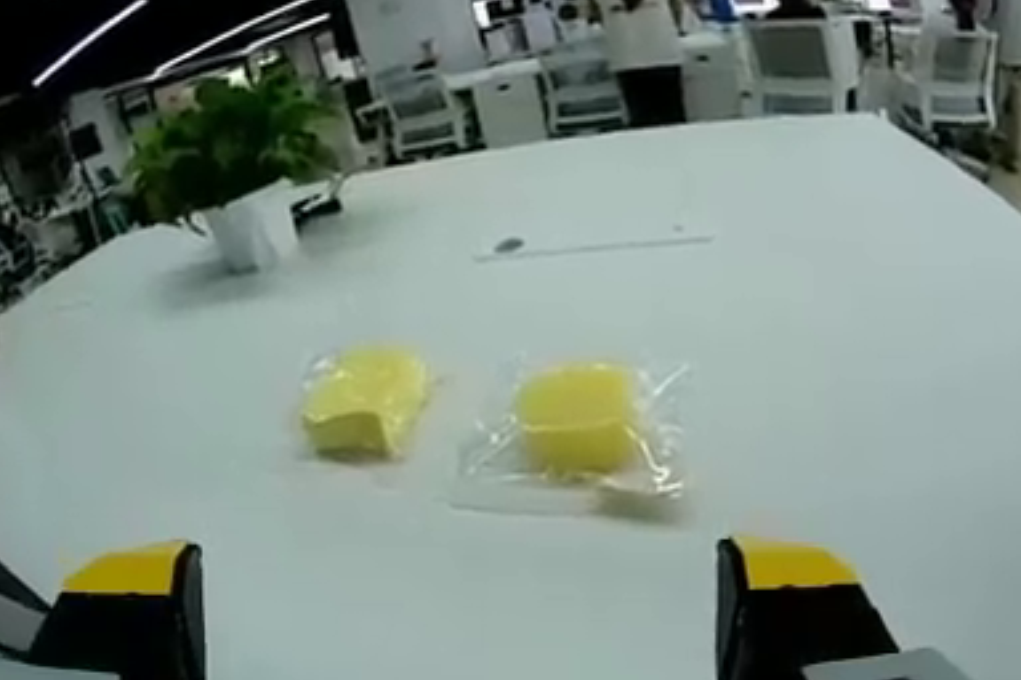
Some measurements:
If someone pokes the left side of the square yellow block seen at 572,407 from the camera's perspective, does it slide farther or closer with respect to the potted plant seen at 219,160?
farther

In the picture, if the square yellow block seen at 572,407 slid a little to the right, would the sideways gap between the square yellow block seen at 572,407 and the potted plant seen at 219,160 widen?
yes

